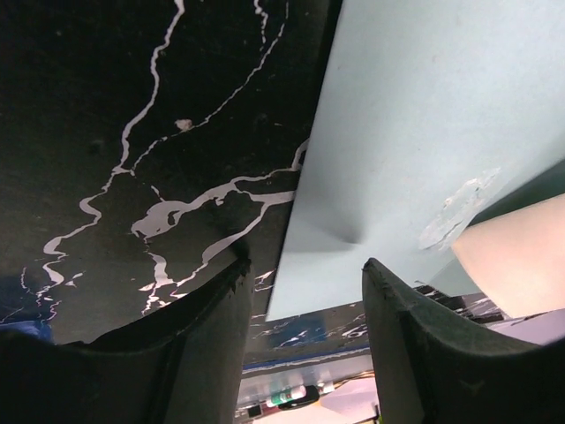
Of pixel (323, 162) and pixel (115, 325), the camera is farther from pixel (115, 325).
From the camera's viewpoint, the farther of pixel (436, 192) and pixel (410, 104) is pixel (436, 192).
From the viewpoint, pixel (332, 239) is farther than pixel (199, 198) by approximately 4.4cm.
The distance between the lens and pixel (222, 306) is 9.9cm.
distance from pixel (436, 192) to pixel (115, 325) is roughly 15.0cm
